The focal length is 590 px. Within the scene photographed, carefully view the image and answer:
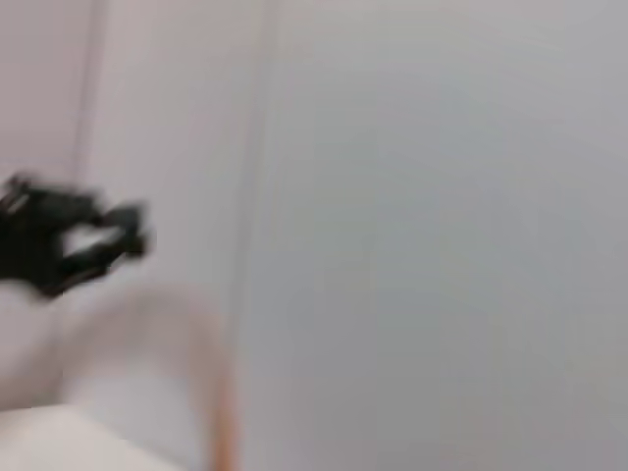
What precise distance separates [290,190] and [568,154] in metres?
0.242

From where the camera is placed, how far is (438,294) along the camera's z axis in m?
0.428

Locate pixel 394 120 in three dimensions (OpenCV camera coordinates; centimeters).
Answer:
(5.7, -8.9, 45.4)

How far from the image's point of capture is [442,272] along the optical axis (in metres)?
0.426

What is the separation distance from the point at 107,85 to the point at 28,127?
0.327 feet

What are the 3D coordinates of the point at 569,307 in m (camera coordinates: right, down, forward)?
(0.154, 0.044, 0.371)

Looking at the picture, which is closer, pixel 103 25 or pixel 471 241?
pixel 471 241

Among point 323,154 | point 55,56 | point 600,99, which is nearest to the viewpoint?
point 600,99

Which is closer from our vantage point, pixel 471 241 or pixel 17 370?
pixel 471 241

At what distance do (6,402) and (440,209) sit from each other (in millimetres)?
599

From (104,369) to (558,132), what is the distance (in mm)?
558

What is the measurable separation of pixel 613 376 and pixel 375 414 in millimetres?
177

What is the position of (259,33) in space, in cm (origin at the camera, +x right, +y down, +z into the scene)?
(-5.6, -18.6, 54.8)

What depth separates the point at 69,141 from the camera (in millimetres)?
713

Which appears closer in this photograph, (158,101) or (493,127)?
(493,127)

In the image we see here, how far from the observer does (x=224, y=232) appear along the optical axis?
1.923 ft

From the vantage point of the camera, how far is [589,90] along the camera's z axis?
0.368m

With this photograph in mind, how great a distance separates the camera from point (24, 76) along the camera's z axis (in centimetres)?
67.5

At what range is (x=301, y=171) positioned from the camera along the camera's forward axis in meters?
0.519

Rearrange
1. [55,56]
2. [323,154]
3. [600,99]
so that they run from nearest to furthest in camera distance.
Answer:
1. [600,99]
2. [323,154]
3. [55,56]

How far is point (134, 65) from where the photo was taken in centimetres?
67.2

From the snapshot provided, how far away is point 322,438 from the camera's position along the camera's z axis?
48.9 cm

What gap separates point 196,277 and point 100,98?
26.6 centimetres
